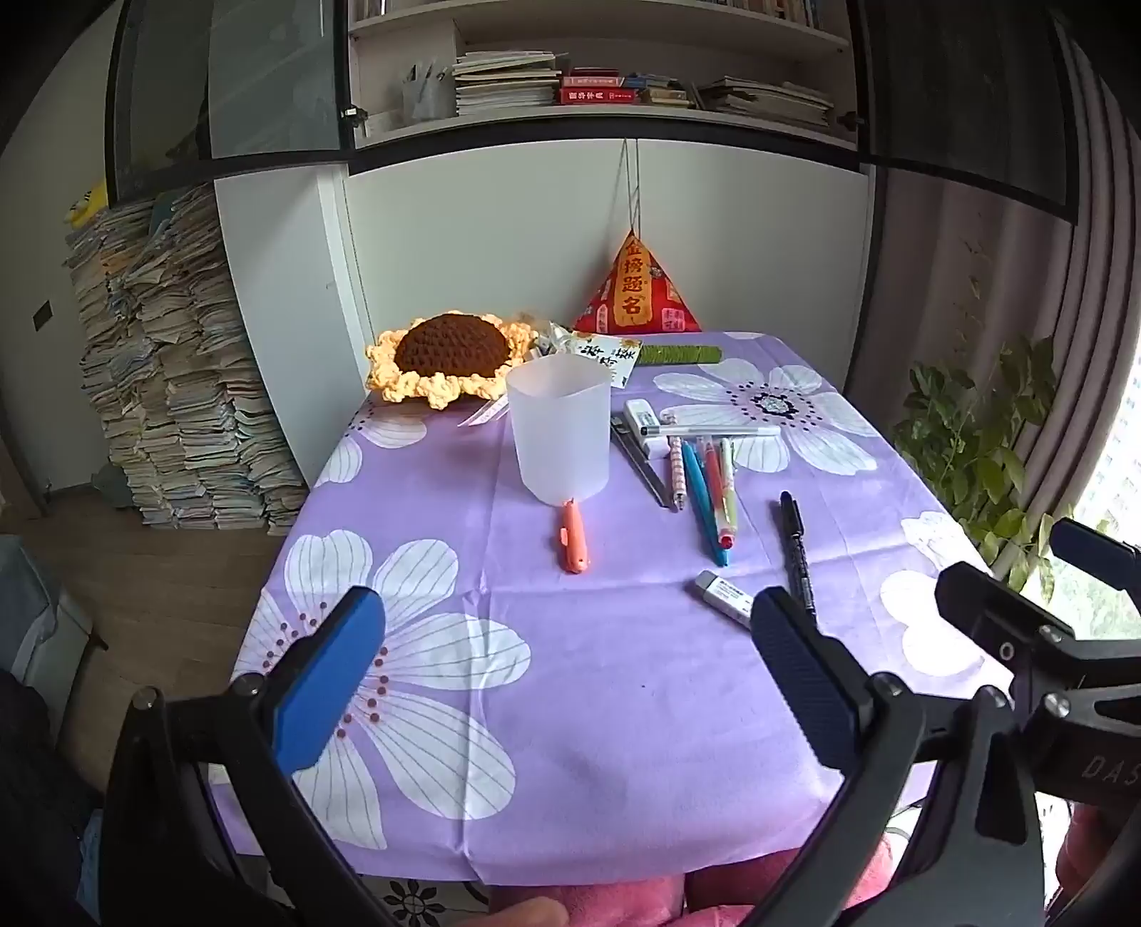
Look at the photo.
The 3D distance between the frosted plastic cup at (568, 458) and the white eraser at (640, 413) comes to 4.8 in.
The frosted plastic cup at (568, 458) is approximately 2.7 in in width.
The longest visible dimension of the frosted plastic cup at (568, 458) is 4.4 in.
